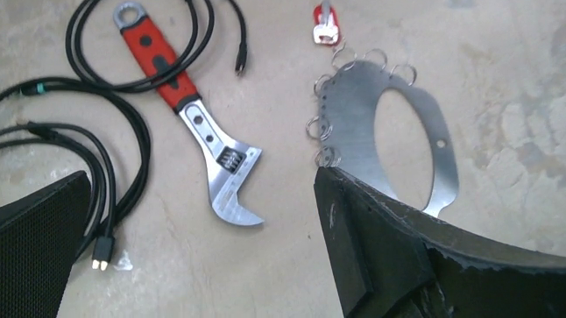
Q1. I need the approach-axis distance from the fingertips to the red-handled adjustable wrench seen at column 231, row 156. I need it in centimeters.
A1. 10.9 centimeters

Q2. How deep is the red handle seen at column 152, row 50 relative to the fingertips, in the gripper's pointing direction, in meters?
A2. 0.206 meters

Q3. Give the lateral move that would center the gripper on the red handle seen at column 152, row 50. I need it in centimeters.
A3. 6.5 centimeters left

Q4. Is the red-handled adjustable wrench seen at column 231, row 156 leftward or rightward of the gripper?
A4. Right

